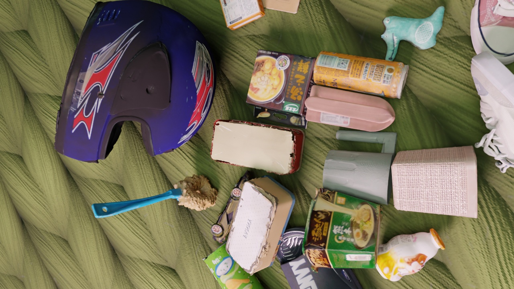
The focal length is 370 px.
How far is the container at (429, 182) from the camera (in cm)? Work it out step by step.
Endpoints: (392, 181), (477, 181)
Physical span ≈ 13.0 cm
Apparent span = 477 - 392 = 85 px
Distance = focal length * physical span / apparent span = 370 * 13.0 / 85 = 56.6 cm
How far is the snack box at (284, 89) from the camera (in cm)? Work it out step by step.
Endpoints: (286, 53), (275, 121)
Physical span ≈ 12.7 cm
Apparent span = sqrt((286 - 275)^2 + (121 - 53)^2) = 69 px
Distance = focal length * physical span / apparent span = 370 * 12.7 / 69 = 68.1 cm
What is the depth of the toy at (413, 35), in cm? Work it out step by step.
Endpoints: (381, 37), (442, 25)
Physical span ≈ 10.1 cm
Apparent span = sqrt((442 - 381)^2 + (37 - 25)^2) = 62 px
Distance = focal length * physical span / apparent span = 370 * 10.1 / 62 = 60.3 cm
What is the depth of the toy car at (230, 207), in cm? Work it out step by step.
Endpoints: (247, 171), (218, 242)
Physical span ≈ 15.1 cm
Apparent span = sqrt((247 - 218)^2 + (242 - 171)^2) = 77 px
Distance = focal length * physical span / apparent span = 370 * 15.1 / 77 = 72.6 cm
